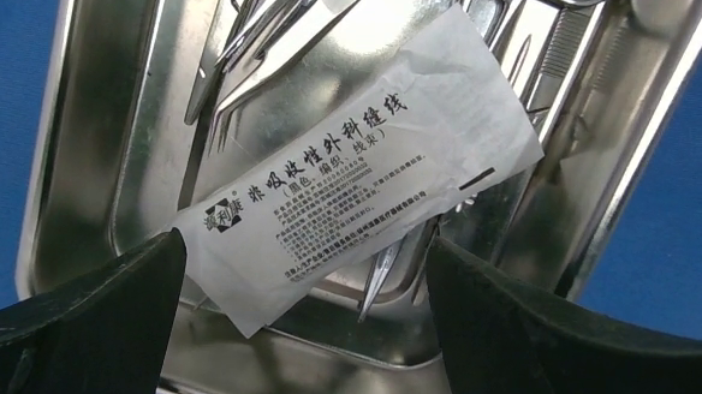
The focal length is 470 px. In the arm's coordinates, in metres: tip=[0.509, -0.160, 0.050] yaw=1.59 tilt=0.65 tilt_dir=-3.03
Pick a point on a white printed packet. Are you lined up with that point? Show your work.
White printed packet: at (366, 174)
Going straight down, the gripper lands at: (307, 230)
Gap right in the image ≈ 0.019 m
Gap up in the image ≈ 0.021 m
Image right, in the arm's axes = (cos(yaw), sin(yaw)) = (cos(1.59), sin(1.59)) = (-0.019, 1.000)
Image up, in the arm's axes = (-sin(yaw), cos(yaw)) = (-1.000, -0.019)
Move = gap right * image right + gap up * image up = 0.019 * (-0.019, 1.000) + 0.021 * (-1.000, -0.019) = (-0.021, 0.019) m
New position = tip + move = (0.509, -0.160) + (-0.021, 0.019) = (0.488, -0.141) m
Distance to move = sqrt((-0.021)^2 + 0.019^2) = 0.028 m
Lined up (within 0.02 m)? 0.028 >= 0.02, so no
